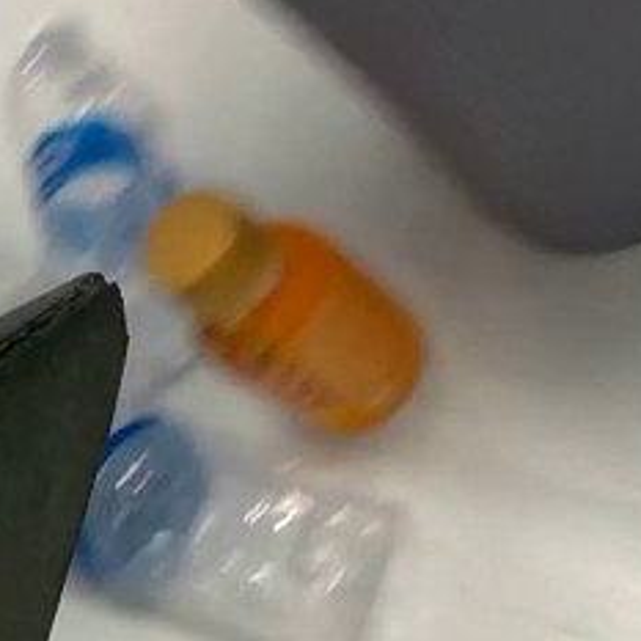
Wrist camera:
### Quick check: width of the bottle at (287, 312)?
A: 4 inches
B: 2 inches
B

